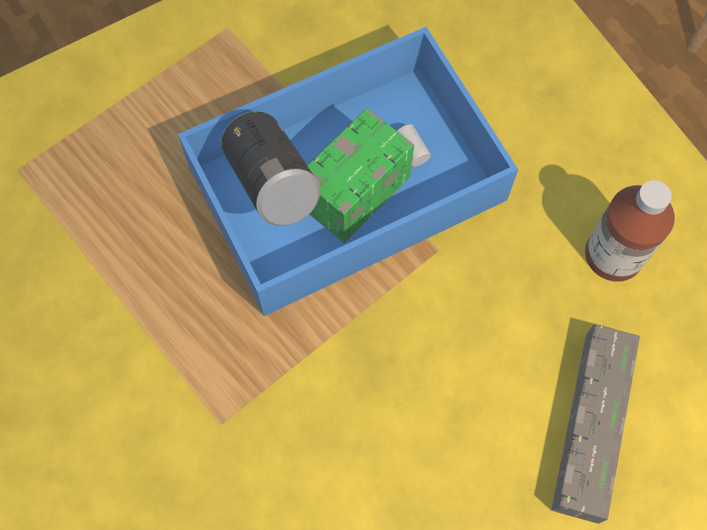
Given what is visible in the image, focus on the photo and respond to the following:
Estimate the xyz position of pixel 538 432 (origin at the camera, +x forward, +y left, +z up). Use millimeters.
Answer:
(966, -189, -171)

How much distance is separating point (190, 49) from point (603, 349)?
589mm

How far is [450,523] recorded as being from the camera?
3.061 feet

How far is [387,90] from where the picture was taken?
1108 millimetres

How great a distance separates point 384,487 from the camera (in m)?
0.945

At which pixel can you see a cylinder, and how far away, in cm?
[419, 145], 105.4 cm

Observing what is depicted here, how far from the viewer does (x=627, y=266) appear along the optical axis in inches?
38.81

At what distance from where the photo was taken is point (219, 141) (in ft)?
3.428

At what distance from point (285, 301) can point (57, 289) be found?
247mm

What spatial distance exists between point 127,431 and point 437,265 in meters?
0.369

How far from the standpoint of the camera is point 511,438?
3.162 ft

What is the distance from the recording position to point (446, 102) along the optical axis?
3.556 ft

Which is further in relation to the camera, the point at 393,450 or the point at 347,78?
the point at 347,78

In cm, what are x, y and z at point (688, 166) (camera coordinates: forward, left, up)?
(107.8, -38.0, 11.2)

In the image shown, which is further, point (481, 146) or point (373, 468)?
point (481, 146)

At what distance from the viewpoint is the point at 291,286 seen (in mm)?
970

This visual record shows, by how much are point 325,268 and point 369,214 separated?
3.95 inches

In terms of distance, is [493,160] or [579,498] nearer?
[579,498]
